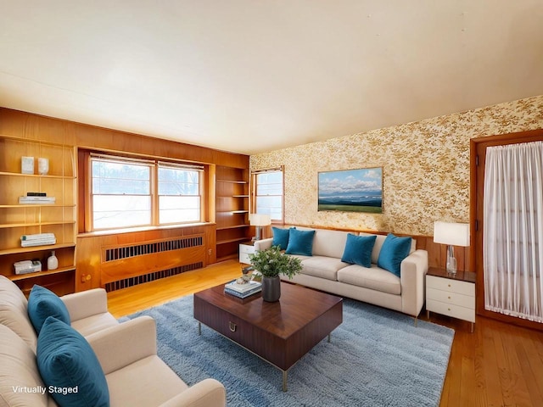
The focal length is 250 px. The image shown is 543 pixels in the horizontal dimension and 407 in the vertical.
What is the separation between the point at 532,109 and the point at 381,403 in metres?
3.26

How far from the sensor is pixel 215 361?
2070mm

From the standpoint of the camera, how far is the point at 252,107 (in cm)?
288

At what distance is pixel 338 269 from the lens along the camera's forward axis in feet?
10.9

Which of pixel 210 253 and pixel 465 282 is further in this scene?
pixel 210 253

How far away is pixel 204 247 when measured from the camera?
4922mm

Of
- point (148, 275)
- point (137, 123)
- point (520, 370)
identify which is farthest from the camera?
point (148, 275)

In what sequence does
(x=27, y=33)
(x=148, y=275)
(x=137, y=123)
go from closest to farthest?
(x=27, y=33)
(x=137, y=123)
(x=148, y=275)

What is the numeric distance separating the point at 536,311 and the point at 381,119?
2754mm

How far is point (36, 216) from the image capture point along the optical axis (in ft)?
10.6

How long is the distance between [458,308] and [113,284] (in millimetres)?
4586

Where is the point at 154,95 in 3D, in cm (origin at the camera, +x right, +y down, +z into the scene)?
(-122, -113, 256)

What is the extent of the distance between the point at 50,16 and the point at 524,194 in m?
4.43

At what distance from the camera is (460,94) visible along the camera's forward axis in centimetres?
254

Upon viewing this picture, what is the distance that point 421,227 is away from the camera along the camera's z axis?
342 centimetres

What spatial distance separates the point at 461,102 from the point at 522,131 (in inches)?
27.8

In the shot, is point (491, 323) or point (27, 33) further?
point (491, 323)

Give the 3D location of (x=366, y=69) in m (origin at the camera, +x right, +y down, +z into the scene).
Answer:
(0.79, -1.12, 2.06)

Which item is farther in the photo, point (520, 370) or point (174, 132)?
point (174, 132)

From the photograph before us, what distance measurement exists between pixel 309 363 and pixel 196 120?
3.08 m

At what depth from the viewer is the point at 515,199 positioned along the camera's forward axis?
275cm

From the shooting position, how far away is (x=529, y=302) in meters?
2.68

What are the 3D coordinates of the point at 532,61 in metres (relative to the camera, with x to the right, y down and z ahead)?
(2.07, -1.13, 1.95)
